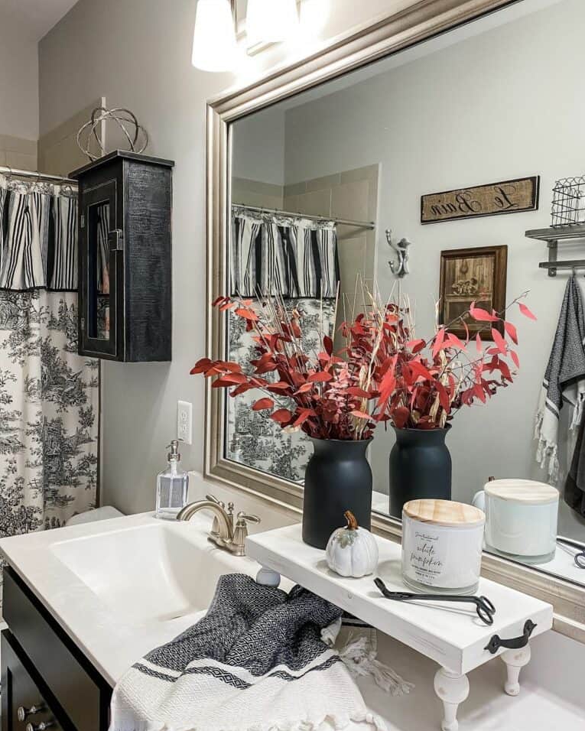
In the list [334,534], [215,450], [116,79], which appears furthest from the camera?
[116,79]

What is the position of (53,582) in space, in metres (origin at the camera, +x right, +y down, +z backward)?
(-0.47, 0.42, -1.25)

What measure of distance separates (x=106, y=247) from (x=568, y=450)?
1.45 metres

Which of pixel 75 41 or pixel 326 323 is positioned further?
pixel 75 41

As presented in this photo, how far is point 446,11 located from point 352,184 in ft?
1.12

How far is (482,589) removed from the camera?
0.89 metres

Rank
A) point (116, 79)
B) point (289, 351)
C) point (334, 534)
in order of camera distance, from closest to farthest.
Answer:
point (334, 534) → point (289, 351) → point (116, 79)

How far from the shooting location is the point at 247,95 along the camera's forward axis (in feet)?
5.06

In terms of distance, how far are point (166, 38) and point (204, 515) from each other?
4.49ft

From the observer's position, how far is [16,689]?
143 centimetres

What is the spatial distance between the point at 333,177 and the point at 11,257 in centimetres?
125

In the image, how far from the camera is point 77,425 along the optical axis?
7.54 ft

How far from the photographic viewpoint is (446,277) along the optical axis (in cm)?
111

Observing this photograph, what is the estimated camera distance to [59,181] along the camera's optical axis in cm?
221

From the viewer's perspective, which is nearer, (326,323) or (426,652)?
(426,652)

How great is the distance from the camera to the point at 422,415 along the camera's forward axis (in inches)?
42.1

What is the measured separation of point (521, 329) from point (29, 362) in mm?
1676

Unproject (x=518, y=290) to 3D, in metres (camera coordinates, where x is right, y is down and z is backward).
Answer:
(0.36, -0.12, -1.01)

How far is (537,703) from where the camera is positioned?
0.90 metres

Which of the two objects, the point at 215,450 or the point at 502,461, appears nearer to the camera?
the point at 502,461

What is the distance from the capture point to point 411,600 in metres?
0.86

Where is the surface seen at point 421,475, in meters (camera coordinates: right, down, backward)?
(0.22, 0.19, -1.07)

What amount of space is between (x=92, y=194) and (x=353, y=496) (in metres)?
1.38
